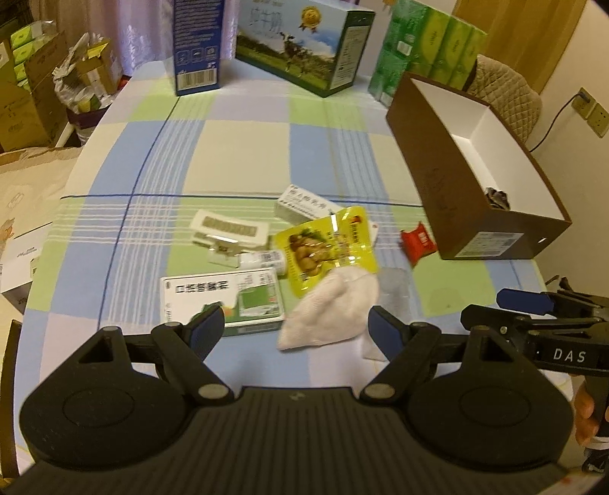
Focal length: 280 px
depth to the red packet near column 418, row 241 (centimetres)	34.1
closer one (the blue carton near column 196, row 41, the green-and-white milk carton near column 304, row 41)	blue carton
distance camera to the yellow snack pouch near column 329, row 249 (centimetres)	30.6
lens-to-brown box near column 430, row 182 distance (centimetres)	39.3
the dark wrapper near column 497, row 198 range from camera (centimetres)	41.4
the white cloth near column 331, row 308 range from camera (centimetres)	23.7
